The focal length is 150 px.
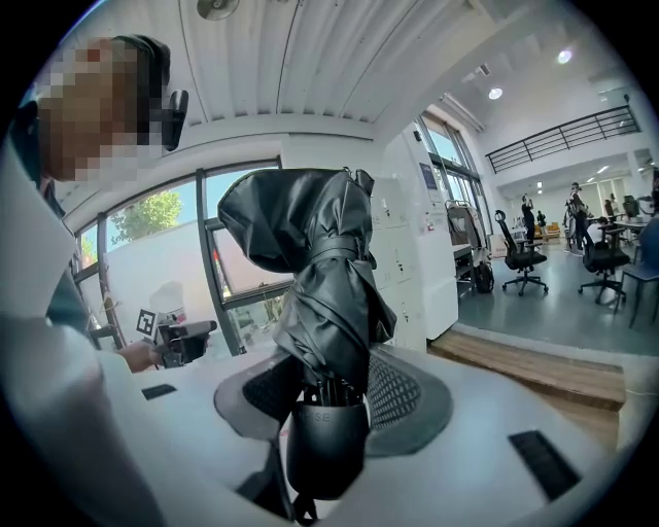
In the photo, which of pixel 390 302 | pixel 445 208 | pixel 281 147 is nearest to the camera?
pixel 390 302

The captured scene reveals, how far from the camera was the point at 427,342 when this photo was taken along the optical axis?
4.662ft

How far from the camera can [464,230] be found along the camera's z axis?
7.428ft

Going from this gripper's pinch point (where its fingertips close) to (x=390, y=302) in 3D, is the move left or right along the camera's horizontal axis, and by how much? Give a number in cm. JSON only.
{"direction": "right", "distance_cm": 50.5}

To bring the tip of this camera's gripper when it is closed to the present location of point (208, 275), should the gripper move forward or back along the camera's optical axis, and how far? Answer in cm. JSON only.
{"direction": "forward", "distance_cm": 124.7}

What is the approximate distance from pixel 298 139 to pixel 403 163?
1.605 m

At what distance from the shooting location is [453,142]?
3439 mm

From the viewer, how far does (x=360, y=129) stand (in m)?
1.695

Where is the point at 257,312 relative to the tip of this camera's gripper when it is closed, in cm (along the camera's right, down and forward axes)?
(-82.9, 48.7, 152.2)

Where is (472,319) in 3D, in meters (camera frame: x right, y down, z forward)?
(1.798, 0.698, 1.517)

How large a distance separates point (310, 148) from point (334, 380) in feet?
6.831

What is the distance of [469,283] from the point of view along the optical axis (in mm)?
2071

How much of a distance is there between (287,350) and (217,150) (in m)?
2.074

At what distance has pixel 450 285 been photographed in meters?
1.447

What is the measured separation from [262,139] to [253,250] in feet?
6.485

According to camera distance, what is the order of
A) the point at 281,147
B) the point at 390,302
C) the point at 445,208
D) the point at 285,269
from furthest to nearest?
the point at 445,208 > the point at 281,147 > the point at 390,302 > the point at 285,269

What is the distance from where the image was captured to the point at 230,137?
3.929 feet

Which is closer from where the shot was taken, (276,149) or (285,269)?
(285,269)

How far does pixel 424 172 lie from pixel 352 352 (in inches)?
122.96

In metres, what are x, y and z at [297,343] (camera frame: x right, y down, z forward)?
(-0.019, 0.043, 0.079)

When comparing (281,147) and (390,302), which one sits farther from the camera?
(281,147)

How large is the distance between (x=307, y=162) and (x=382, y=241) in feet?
4.022

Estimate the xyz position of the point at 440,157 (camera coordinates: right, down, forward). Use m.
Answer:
(2.692, -2.656, 2.919)

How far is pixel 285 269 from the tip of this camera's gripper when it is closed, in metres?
0.057

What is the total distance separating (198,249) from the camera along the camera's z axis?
1.348 metres

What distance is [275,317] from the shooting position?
1691 mm

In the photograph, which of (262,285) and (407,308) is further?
(262,285)
